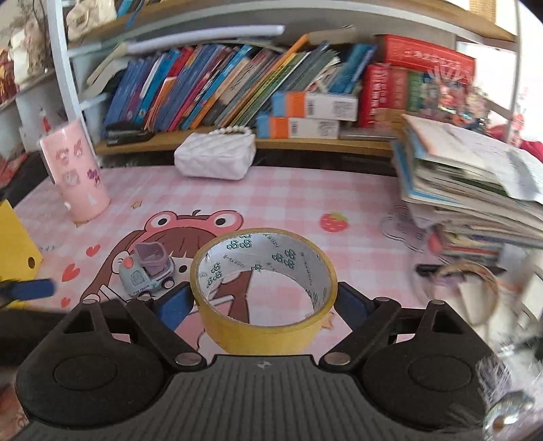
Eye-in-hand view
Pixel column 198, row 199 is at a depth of 37.2 cm.
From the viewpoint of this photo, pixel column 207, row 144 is 39.1 cm away.
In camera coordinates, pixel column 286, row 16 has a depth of 42.9 cm.
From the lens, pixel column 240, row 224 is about 32.4 cm away.
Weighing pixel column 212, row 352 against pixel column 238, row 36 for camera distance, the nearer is pixel column 212, row 352.
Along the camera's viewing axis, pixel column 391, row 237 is 28.6 cm out.
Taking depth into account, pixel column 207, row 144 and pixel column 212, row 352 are 31.4 cm apart.
